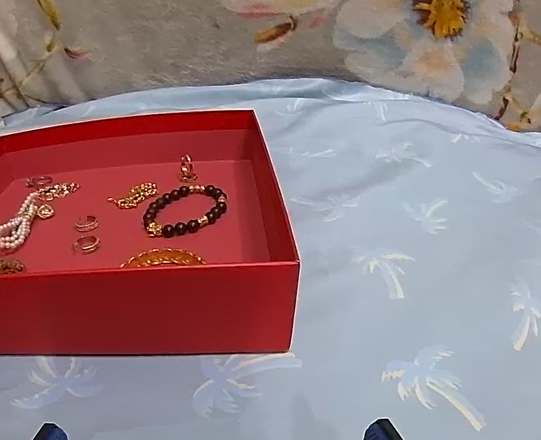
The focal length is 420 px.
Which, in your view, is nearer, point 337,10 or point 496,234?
point 496,234

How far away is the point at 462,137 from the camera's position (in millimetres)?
416

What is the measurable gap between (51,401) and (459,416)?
0.595ft

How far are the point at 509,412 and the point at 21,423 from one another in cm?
22.1

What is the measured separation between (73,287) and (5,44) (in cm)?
53.5

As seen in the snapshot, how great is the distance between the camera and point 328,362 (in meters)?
0.19

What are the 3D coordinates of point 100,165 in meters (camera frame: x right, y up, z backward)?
(-0.155, 0.056, -0.375)

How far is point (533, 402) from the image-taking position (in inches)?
6.56

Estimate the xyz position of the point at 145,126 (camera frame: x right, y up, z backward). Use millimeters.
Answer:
(-108, 88, -366)

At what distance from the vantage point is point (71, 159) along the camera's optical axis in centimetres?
36.8

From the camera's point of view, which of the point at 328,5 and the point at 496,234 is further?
the point at 328,5

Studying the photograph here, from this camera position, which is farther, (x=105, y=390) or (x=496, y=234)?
(x=496, y=234)

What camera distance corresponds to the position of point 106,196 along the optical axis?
0.33 m

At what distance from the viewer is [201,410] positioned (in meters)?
0.16

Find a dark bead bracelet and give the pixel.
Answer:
(188, 212)

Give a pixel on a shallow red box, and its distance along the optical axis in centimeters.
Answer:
(84,309), 16.4 centimeters

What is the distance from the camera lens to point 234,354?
187 mm

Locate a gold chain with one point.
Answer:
(165, 260)

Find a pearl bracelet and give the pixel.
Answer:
(16,231)

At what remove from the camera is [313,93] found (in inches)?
19.25

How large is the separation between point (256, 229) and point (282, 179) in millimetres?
85
